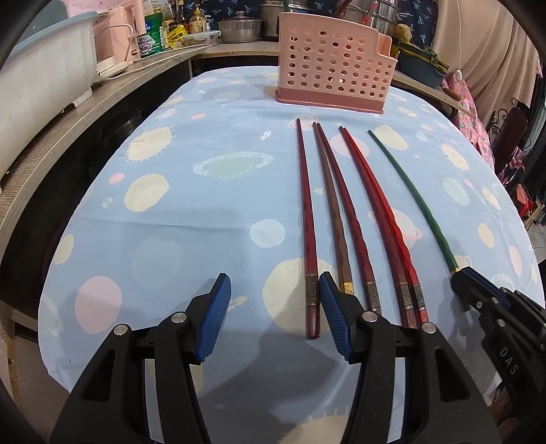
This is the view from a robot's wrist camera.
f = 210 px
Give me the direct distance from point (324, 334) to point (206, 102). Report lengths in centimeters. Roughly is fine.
That's roughly 33cm.
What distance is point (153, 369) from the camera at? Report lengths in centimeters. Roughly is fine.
The camera is 9cm from point (153, 369).
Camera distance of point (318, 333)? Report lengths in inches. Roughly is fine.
Roughly 4in.
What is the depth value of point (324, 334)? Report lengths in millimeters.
108mm, roughly.
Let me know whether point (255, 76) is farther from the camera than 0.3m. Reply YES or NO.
YES
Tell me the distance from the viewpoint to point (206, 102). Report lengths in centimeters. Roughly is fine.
The depth is 28cm.
